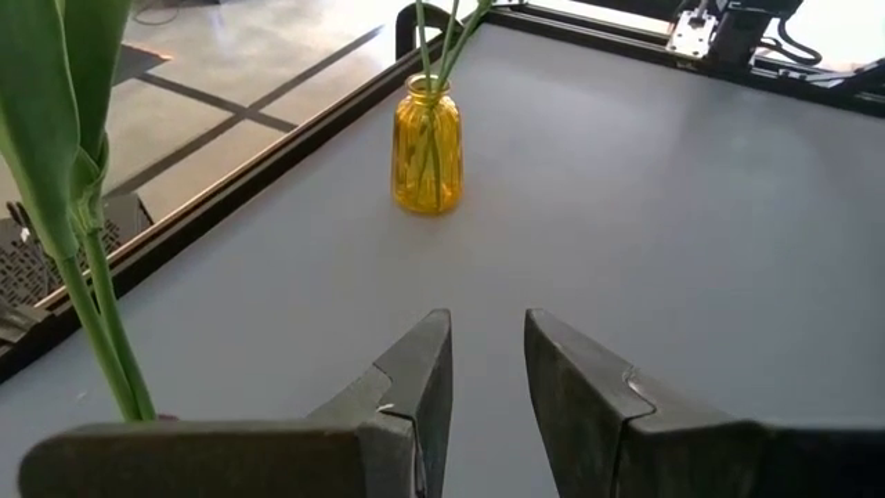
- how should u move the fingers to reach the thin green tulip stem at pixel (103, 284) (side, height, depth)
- Left by 4 inches; up by 0 inches; forward by 1 inch
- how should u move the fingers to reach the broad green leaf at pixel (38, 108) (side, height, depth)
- Left by 4 inches; up by 2 inches; forward by 0 inches
